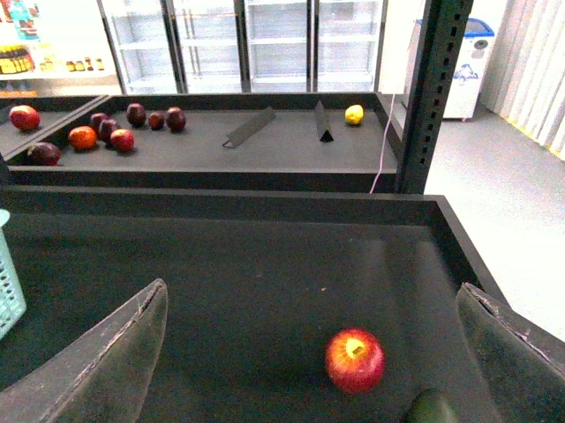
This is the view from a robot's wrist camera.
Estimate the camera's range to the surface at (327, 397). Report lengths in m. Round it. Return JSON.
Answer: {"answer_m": 0.47}
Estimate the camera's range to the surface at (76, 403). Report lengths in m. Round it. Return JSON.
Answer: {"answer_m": 0.06}
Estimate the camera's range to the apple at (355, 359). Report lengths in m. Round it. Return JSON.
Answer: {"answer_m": 0.46}
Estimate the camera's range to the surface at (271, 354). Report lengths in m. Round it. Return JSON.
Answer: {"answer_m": 0.53}
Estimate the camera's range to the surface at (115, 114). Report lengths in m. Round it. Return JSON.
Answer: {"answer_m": 1.49}
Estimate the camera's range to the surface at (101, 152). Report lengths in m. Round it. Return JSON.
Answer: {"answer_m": 1.19}
